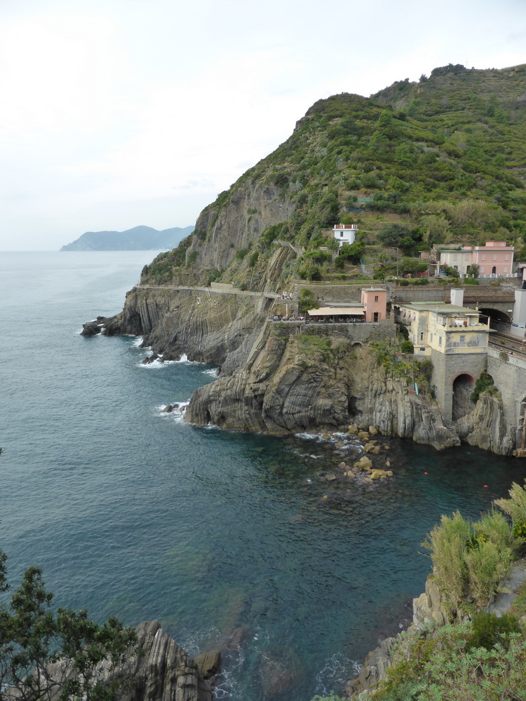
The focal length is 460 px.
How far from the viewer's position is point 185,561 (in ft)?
106

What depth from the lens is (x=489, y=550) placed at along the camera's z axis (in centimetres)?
2252

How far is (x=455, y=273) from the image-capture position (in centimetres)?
6675

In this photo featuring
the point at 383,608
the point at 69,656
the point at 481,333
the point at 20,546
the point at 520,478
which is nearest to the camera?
the point at 69,656

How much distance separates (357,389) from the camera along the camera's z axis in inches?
2138

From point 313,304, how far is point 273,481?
2637 cm

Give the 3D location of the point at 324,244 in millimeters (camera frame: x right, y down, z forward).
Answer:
(9507, -16411, 72000)

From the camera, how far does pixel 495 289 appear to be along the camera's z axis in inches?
2491

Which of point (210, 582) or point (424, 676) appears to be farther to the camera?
point (210, 582)

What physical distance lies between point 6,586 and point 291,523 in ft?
75.7

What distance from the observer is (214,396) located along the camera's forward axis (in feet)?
181

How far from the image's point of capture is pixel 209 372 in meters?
77.8

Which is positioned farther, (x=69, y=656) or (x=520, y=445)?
(x=520, y=445)

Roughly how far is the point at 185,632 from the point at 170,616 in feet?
5.34

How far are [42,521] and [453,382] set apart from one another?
139ft

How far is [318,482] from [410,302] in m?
30.9

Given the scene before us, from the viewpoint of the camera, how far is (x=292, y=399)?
5281cm

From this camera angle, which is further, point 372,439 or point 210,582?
point 372,439

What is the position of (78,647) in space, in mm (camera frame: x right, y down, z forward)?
(-6796, 10932, 17094)

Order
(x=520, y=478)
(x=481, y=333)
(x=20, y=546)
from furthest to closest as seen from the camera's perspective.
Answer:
(x=481, y=333), (x=520, y=478), (x=20, y=546)

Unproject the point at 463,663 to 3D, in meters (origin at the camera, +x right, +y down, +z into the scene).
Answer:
(6.41, 10.02, 14.84)

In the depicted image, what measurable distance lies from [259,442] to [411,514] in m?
18.9

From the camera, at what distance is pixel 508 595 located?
21.8 meters
